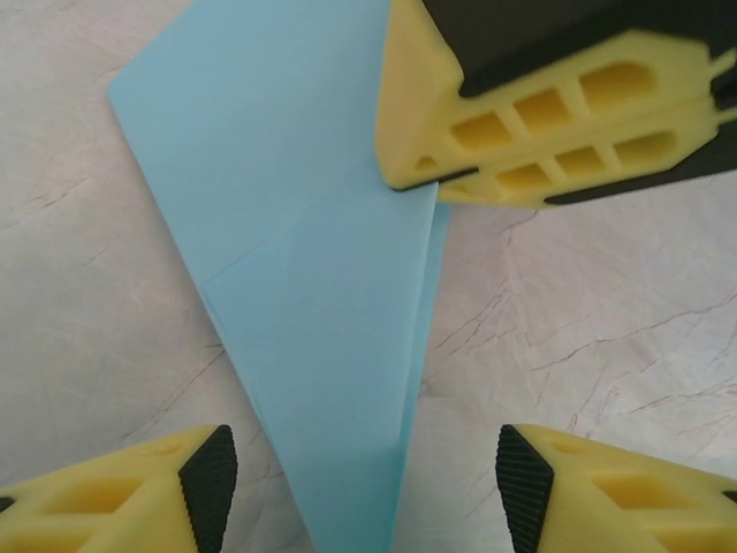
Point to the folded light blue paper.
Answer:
[311,277]

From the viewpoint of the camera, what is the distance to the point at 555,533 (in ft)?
0.223

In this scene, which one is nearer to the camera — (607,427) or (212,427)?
(212,427)

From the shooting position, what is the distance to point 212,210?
5.78 inches

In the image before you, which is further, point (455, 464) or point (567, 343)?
point (567, 343)

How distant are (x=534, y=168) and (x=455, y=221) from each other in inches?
2.62

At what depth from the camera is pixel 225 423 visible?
0.415 ft

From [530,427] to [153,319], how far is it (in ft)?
0.361

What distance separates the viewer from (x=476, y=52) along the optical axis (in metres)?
0.069

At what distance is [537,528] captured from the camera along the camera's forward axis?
0.075 m

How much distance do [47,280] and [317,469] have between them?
101 millimetres

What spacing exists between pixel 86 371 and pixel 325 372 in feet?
0.228

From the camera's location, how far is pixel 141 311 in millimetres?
138

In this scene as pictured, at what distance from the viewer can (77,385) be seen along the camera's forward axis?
12.6cm

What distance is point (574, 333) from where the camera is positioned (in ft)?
0.504

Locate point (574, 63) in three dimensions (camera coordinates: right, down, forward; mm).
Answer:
(32, -32, 68)

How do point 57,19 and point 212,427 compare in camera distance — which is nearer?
point 212,427

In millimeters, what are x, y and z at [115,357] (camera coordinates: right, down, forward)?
(-72, 23, 131)
